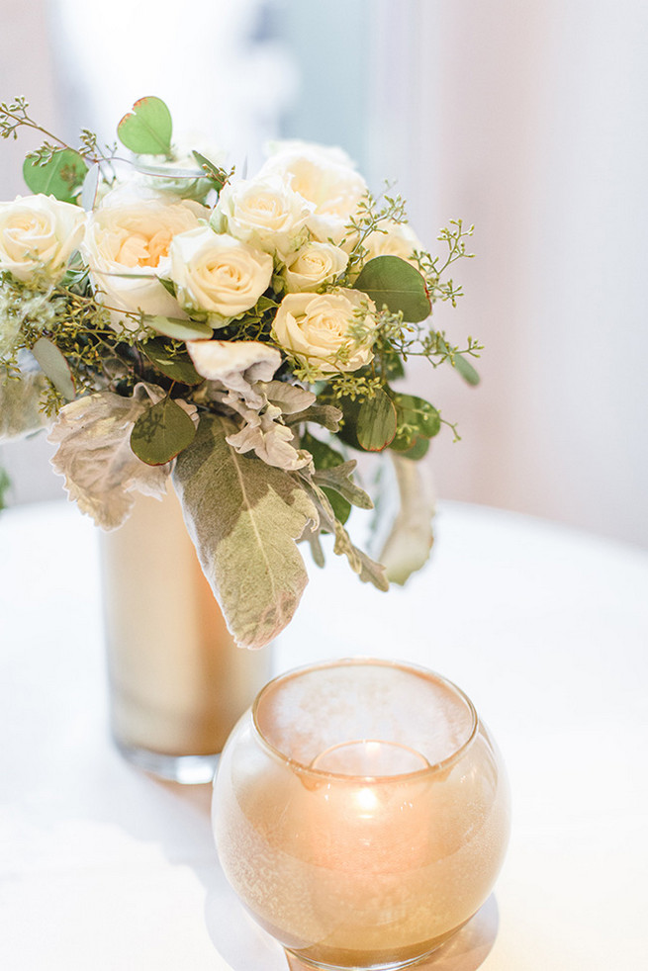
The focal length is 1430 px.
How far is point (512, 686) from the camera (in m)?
0.954
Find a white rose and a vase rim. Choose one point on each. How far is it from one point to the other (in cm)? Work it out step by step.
White rose: pixel (137, 248), depth ~ 71.5 cm
Vase rim: pixel (360, 777), depth ~ 66.0 cm
Offset in the image plane ~ 27.7 cm
Depth offset = 71.5 - 66.0 = 5.5 cm
Straight-line distance = sqrt(offset in the image plane**2 + depth offset**2) = sqrt(27.7**2 + 5.5**2) = 28.2 cm
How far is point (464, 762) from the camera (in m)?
0.688
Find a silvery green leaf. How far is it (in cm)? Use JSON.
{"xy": [244, 531], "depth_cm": 70.8}
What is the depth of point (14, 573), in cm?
112.3
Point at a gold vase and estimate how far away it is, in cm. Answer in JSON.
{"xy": [171, 647], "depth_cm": 82.4}
